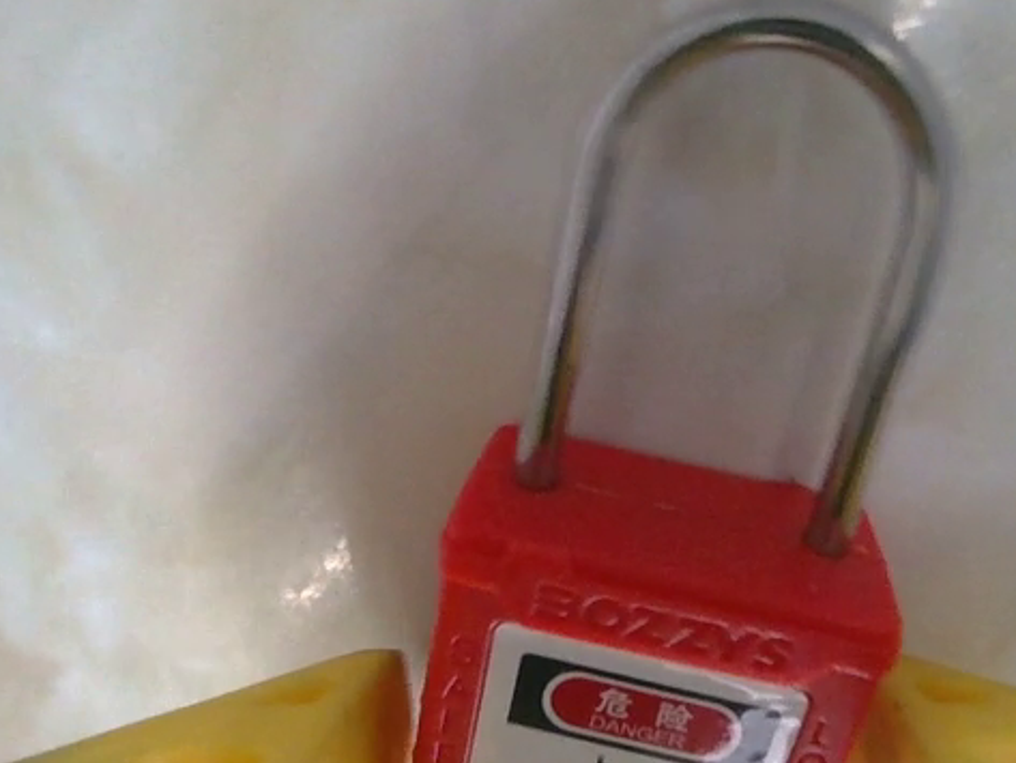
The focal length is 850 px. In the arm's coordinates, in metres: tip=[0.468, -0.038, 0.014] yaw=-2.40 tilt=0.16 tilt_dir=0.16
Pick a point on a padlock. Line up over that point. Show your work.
Padlock: at (658, 665)
Going straight down, the gripper lands at: (624, 691)
Offset right in the picture ≈ 0.005 m
Offset up in the picture ≈ 0.019 m
Picture right, in the arm's axes = (cos(yaw), sin(yaw)) = (cos(-2.40), sin(-2.40)) = (-0.737, -0.675)
Picture up, in the arm's axes = (-sin(yaw), cos(yaw)) = (0.675, -0.737)
Move = offset right × picture right + offset up × picture up = 0.005 × (-0.737, -0.675) + 0.019 × (0.675, -0.737) = (0.009, -0.017) m
New position = tip + move = (0.468, -0.038) + (0.009, -0.017) = (0.477, -0.055) m
Distance to move = √(0.009² + (-0.017)²) = 0.019 m
Lined up to begin with (within 0.02 m)? 0.019 < 0.02, so yes
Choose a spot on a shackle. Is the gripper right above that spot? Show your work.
Shackle: at (817, 29)
Going straight down, the gripper lands at: (624, 691)
Offset right in the picture ≈ 0.015 m
Offset up in the picture ≈ 0.069 m
Picture right, in the arm's axes = (cos(yaw), sin(yaw)) = (cos(-2.40), sin(-2.40)) = (-0.737, -0.675)
Picture up, in the arm's axes = (-sin(yaw), cos(yaw)) = (0.675, -0.737)
Move = offset right × picture right + offset up × picture up = 0.015 × (-0.737, -0.675) + 0.069 × (0.675, -0.737) = (0.036, -0.061) m
New position = tip + move = (0.468, -0.038) + (0.036, -0.061) = (0.504, -0.099) m
Distance to move = √(0.036² + (-0.061)²) = 0.071 m
Lined up (within 0.02 m)? 0.071 ≥ 0.02, so no
